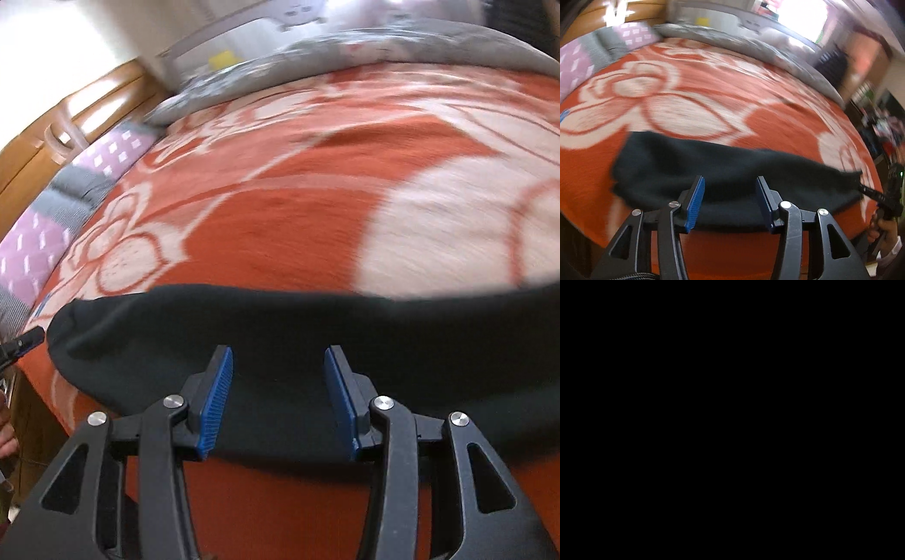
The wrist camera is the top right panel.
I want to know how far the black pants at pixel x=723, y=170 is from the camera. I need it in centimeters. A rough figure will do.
Around 21 cm

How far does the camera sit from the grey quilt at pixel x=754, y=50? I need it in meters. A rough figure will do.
Around 0.80 m

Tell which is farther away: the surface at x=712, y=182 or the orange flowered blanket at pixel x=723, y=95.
The orange flowered blanket at pixel x=723, y=95

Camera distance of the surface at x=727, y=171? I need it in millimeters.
Around 211 mm

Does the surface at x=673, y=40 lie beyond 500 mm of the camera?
Yes

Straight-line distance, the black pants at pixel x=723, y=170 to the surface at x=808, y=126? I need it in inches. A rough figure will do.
Around 16 in

